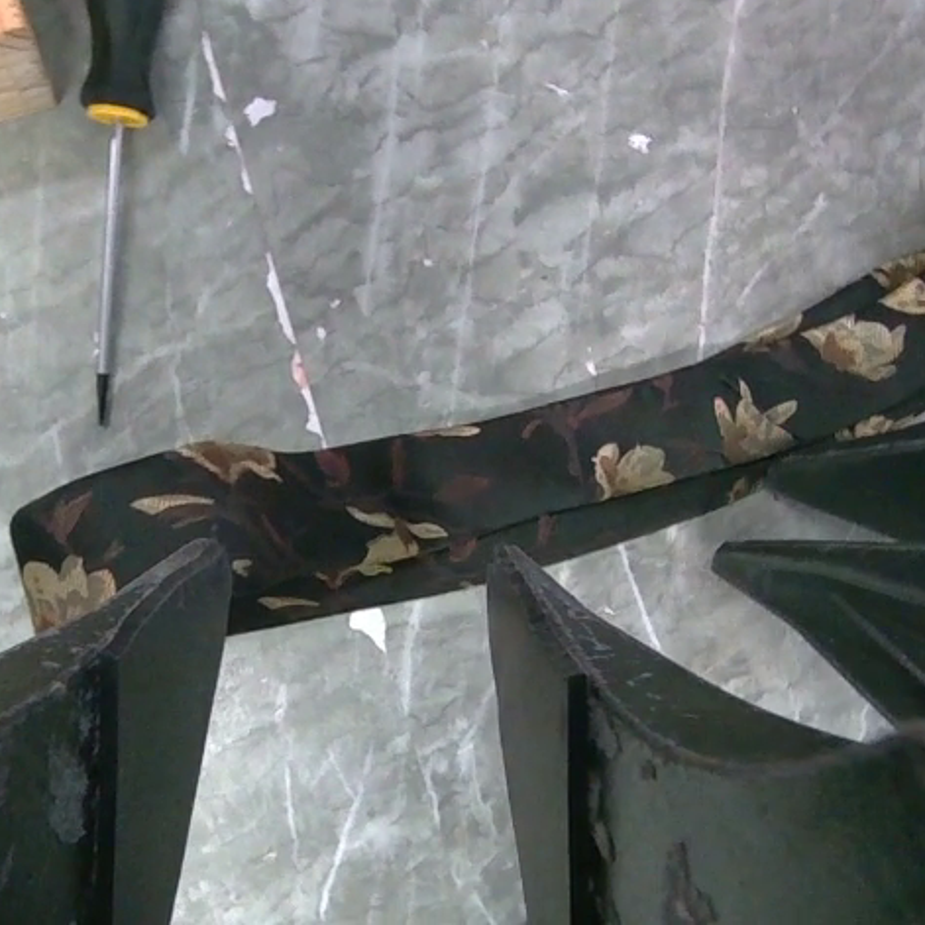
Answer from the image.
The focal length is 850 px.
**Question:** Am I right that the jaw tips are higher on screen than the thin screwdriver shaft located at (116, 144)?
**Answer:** No.

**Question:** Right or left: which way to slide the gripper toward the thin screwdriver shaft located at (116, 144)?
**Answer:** The thin screwdriver shaft located at (116, 144)? left.

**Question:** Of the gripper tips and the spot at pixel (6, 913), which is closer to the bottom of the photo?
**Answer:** The spot at pixel (6, 913) is closer to the bottom edge than the gripper tips.

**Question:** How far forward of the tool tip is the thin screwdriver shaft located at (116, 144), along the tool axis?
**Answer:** About 4.6 in, forward only.

